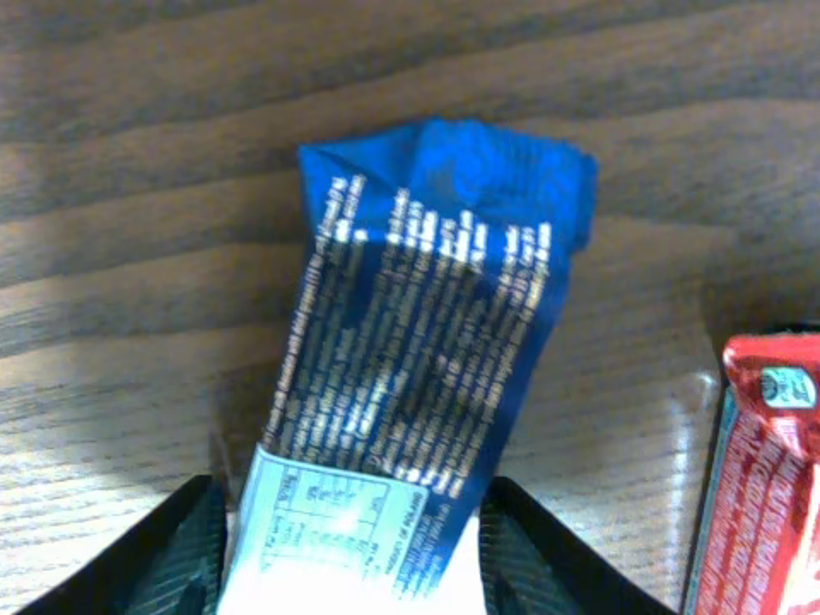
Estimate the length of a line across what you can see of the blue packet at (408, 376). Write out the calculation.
Physical span ≈ 3.2 cm
Opposite edges: (285, 356), (522, 396)
Span in the image = √((522 - 285)² + (396 - 356)²) = 240 px
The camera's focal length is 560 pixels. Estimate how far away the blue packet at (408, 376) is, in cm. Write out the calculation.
Depth = focal length · physical span / span in the image = 560 · 3.2 / 240 = 7.5 cm
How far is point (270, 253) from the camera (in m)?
0.084
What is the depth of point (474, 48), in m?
0.074
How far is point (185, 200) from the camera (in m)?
0.081
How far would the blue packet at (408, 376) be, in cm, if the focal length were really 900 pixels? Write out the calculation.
Depth = focal length · physical span / span in the image = 900 · 3.2 / 240 = 12.0 cm
